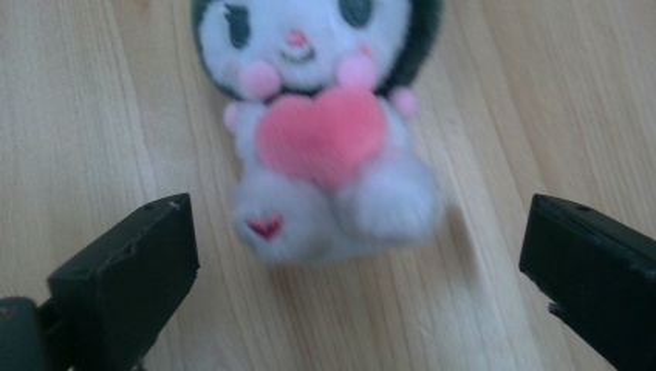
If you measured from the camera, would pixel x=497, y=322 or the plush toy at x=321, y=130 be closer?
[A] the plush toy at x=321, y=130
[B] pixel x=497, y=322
A
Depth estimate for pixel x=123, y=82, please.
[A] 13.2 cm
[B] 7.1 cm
A
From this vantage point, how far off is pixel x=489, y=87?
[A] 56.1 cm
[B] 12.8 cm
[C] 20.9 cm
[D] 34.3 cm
B
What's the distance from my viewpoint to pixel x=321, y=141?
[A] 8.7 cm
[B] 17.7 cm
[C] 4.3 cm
A
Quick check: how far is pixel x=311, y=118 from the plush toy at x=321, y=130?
0.4 cm
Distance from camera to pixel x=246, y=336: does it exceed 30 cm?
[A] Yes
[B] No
B
